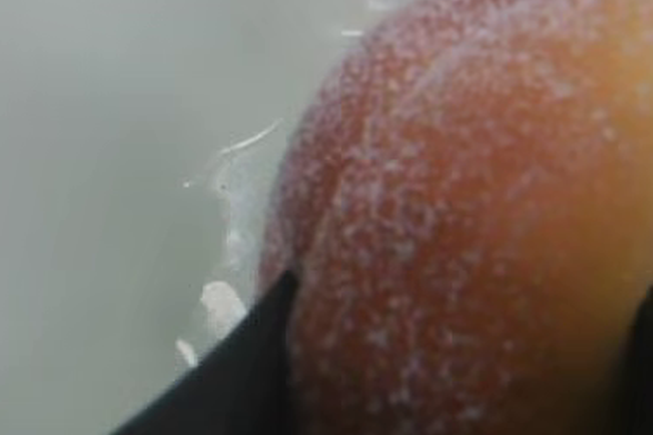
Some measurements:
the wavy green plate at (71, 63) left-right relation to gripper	left
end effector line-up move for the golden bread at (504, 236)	right 0 cm, then up 3 cm
